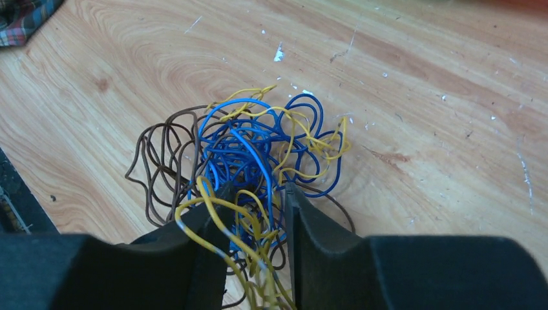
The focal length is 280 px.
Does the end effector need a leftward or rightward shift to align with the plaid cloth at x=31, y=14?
Left
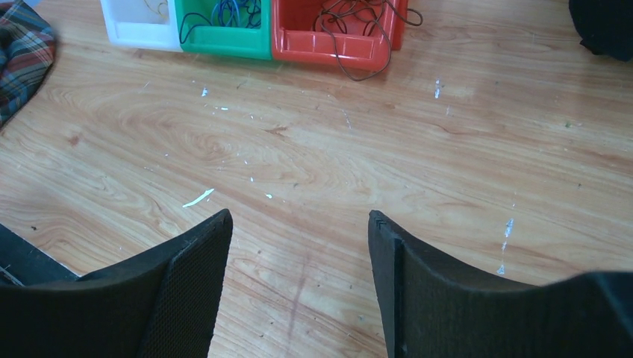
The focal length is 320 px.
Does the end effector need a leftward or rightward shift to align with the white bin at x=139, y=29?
Left
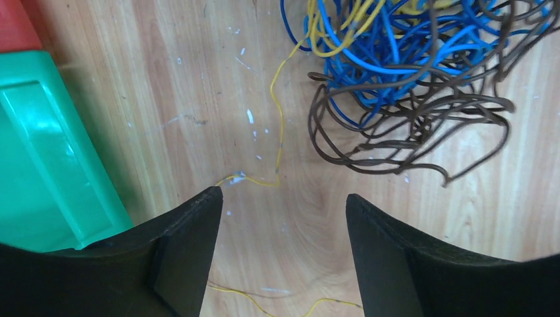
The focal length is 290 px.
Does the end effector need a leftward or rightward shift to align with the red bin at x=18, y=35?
Left
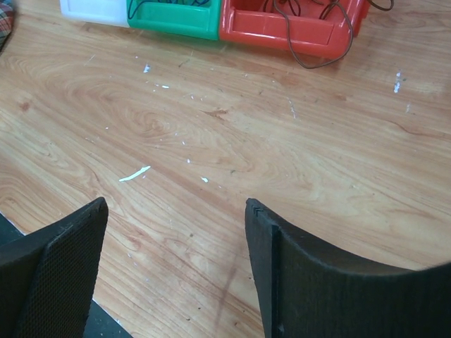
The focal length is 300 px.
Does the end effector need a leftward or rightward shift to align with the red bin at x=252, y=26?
Right
